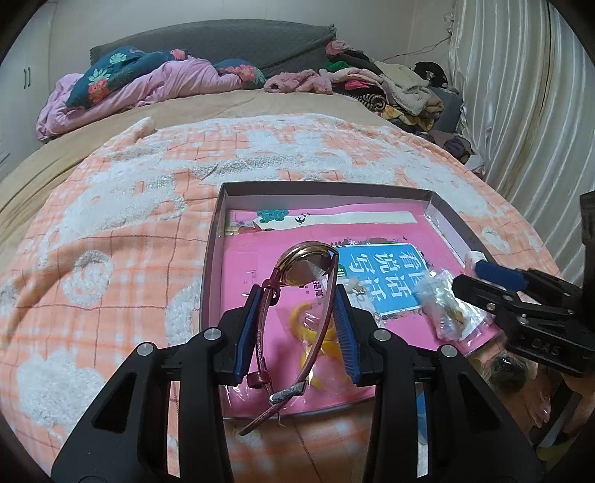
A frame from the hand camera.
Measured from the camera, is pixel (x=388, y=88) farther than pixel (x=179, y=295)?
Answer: Yes.
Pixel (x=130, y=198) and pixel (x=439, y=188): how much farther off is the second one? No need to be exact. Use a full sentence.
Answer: Pixel (x=439, y=188) is farther from the camera than pixel (x=130, y=198) by 138 millimetres.
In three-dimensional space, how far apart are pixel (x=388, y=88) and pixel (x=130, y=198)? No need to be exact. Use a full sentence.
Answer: Between pixel (x=388, y=88) and pixel (x=130, y=198), the distance is 1728 millimetres.
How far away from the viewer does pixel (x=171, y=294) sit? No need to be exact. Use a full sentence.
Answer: In this image, the depth of pixel (x=171, y=294) is roughly 171 millimetres.
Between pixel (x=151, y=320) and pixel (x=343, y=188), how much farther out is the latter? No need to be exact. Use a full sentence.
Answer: Pixel (x=343, y=188) sits deeper in the scene than pixel (x=151, y=320), by 129 millimetres.
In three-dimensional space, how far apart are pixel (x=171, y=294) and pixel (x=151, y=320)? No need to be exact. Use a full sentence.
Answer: Pixel (x=171, y=294) and pixel (x=151, y=320) sit about 30 millimetres from each other.
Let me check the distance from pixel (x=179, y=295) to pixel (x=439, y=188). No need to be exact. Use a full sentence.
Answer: The distance of pixel (x=179, y=295) from pixel (x=439, y=188) is about 478 millimetres.
